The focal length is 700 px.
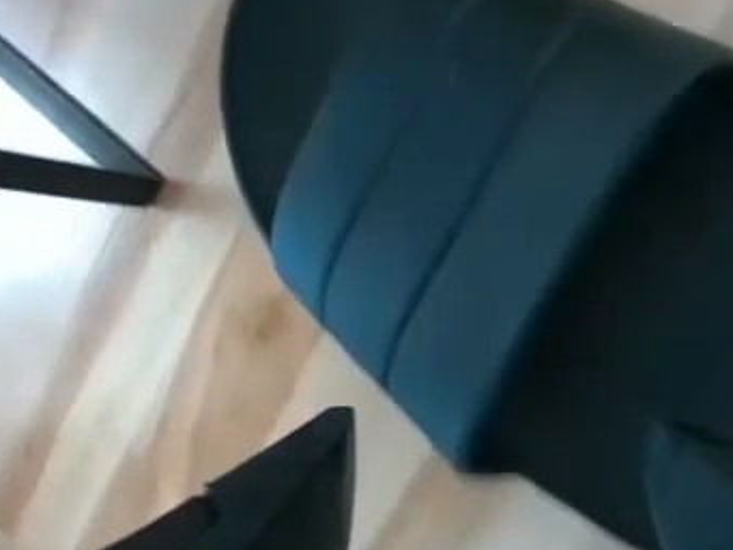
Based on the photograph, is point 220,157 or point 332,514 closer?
point 332,514

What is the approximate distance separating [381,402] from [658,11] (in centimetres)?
12.0

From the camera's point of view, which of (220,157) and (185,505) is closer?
(185,505)

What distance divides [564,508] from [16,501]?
0.682 feet

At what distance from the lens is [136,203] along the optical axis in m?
0.228

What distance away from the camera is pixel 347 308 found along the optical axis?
15.7 centimetres

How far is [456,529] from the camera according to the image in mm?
183

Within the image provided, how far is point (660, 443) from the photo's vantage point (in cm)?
9.3

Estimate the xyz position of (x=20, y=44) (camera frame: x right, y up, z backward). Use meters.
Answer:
(-0.119, 0.080, -0.259)

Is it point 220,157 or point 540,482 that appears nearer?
point 540,482

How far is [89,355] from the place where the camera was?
247 millimetres

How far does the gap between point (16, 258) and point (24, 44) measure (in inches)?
2.95

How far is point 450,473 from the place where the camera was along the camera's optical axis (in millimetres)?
183

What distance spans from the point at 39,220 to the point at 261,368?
0.343ft

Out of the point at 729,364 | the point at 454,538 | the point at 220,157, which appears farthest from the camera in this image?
the point at 220,157

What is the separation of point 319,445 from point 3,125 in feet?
0.744

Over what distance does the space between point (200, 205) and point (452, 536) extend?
0.124 m

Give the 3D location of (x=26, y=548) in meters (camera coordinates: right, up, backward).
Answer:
(-0.126, -0.103, -0.267)

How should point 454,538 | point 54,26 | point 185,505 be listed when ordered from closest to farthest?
point 185,505
point 454,538
point 54,26

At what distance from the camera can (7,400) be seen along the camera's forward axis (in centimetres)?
26.9

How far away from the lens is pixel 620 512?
0.155 m

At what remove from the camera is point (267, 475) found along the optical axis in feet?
0.261

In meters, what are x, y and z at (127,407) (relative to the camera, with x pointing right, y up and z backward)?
(-0.079, -0.045, -0.239)
